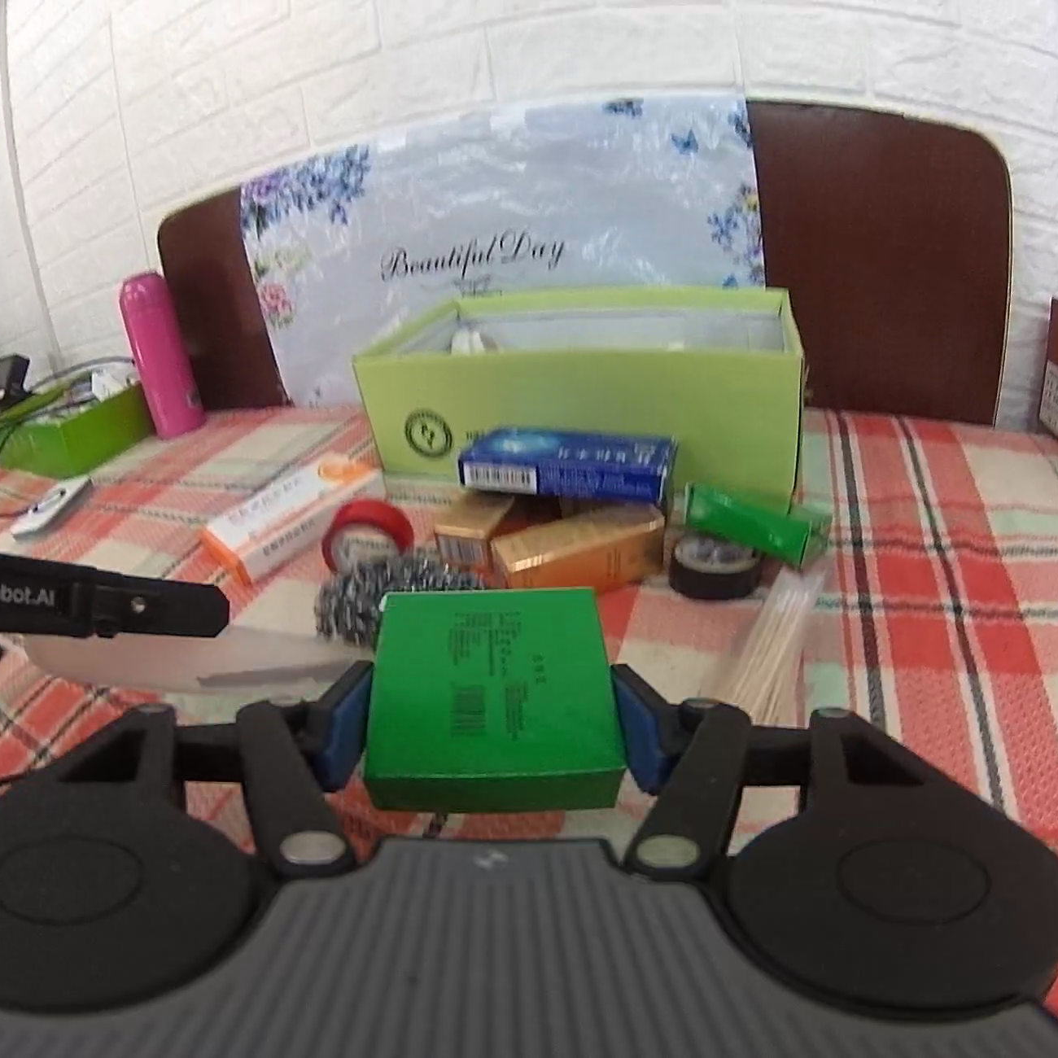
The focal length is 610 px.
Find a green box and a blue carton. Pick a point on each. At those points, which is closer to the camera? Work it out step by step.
Green box: at (494, 692), depth ≈ 12.6 cm
Blue carton: at (508, 461), depth ≈ 31.1 cm
Depths: 12.6 < 31.1
Closer: green box
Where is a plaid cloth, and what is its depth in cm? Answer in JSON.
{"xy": [973, 618], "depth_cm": 21.5}
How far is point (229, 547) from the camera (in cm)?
34.2
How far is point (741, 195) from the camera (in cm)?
36.6
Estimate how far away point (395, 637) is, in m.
0.138
